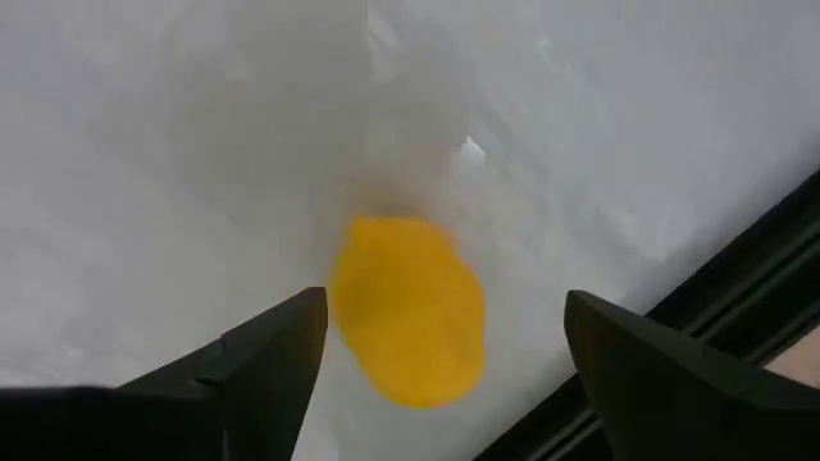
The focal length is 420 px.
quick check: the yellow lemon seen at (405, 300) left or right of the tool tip Left.
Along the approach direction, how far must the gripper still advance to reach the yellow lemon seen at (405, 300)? 0.027 m.
